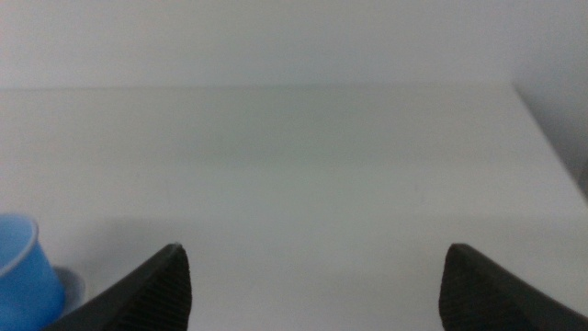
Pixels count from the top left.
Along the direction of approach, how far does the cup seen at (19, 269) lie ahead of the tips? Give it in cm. About 13.0 cm.
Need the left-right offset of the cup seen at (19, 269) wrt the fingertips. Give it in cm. 18.6 cm left or so.
